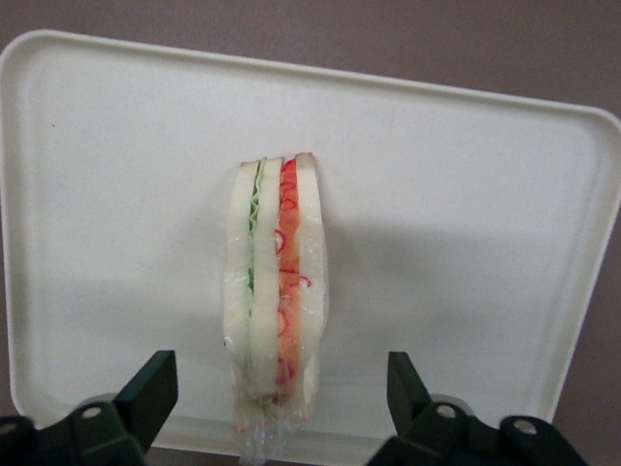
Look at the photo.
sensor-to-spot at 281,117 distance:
23 centimeters
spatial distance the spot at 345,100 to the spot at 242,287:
13 centimeters
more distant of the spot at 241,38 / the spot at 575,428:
The spot at 575,428
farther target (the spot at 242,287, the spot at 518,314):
The spot at 518,314
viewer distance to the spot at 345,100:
23 centimeters
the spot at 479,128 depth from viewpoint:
23 centimeters
